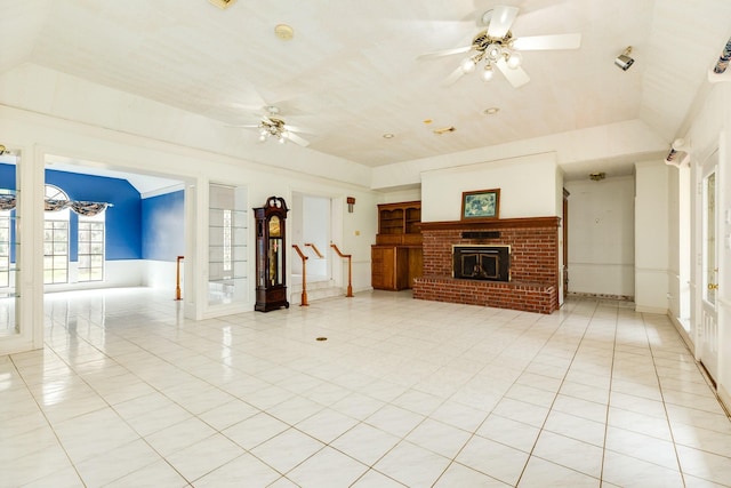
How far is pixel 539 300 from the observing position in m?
6.00

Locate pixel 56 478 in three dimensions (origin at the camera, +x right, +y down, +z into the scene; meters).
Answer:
(-1.69, 1.28, 1.83)

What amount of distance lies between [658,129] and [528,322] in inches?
143

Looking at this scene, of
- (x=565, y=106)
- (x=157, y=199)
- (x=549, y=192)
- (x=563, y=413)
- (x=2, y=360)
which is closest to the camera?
(x=563, y=413)

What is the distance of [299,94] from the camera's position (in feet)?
14.7

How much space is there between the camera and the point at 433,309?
256 inches

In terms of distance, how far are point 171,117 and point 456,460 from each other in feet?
18.2

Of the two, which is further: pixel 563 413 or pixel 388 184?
pixel 388 184

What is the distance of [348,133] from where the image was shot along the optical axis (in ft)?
20.0

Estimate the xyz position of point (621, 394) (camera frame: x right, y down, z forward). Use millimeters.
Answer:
(2179, 1281, 2832)

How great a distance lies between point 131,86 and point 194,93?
720 mm

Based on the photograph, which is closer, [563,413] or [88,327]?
[563,413]

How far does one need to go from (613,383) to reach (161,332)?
18.4ft

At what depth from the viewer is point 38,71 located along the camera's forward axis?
378 cm

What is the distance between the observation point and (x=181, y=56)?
142 inches

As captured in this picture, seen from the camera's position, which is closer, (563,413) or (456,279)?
(563,413)

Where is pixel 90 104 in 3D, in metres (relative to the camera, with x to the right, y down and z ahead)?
(-3.50, -1.77, 4.24)

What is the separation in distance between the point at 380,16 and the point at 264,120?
2438mm

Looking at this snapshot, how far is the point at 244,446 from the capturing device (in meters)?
2.12

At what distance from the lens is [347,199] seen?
855 cm

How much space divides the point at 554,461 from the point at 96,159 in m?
5.88

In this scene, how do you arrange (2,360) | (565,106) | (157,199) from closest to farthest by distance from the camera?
(2,360) → (565,106) → (157,199)

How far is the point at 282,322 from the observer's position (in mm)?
5469
